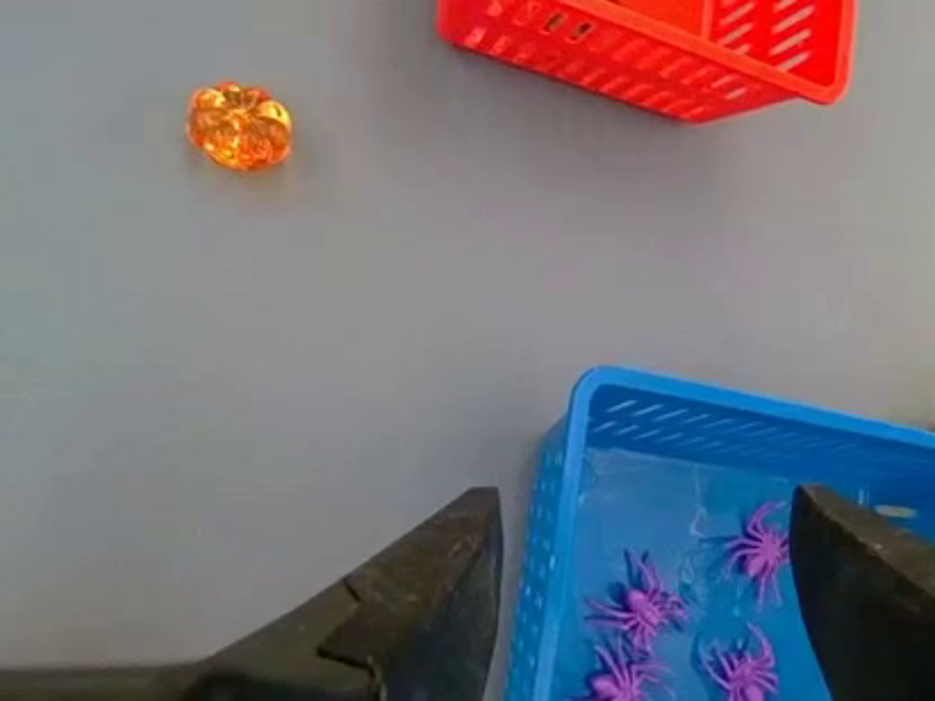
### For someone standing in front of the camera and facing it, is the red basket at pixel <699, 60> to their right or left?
left

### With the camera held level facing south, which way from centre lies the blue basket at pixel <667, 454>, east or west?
west

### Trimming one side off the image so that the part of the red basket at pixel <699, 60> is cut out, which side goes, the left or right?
right

